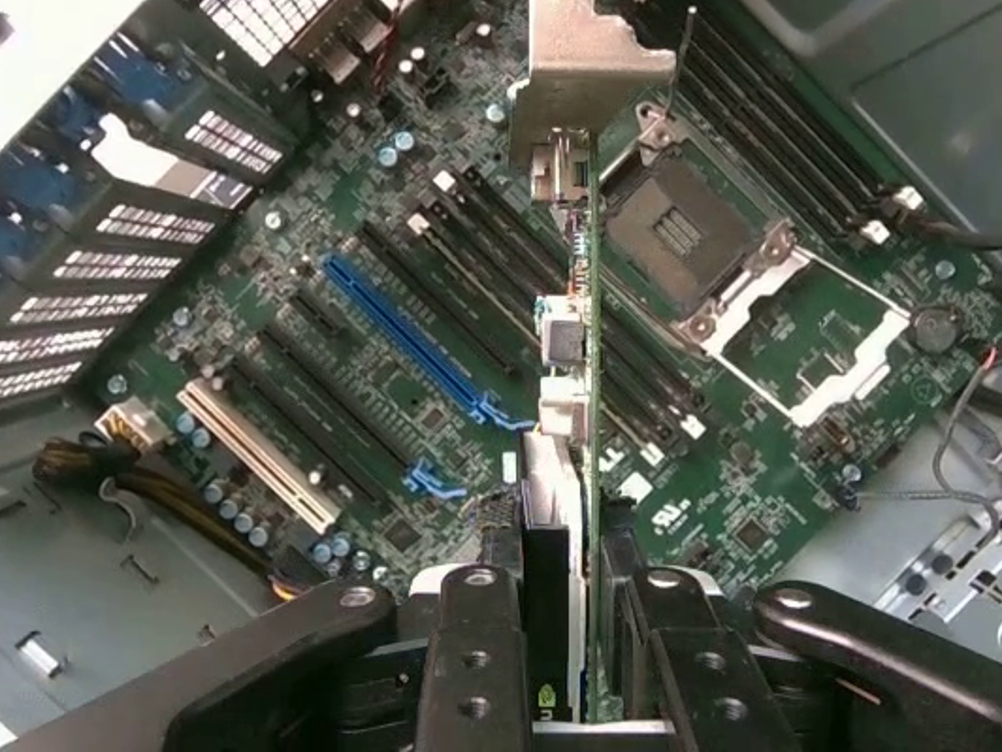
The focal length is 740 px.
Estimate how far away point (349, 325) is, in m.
0.326
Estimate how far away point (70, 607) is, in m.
0.232
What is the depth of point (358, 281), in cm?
31.9
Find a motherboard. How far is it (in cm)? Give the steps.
Location: (355, 332)
Opposite edges: (315, 562), (792, 64)
Apparent size = √((792 - 315)² + (562 - 64)²) = 690 px
Physical size ≈ 30.5 cm
Depth = focal length · physical size / apparent size = 740 · 30.5 / 690 = 32.7 cm
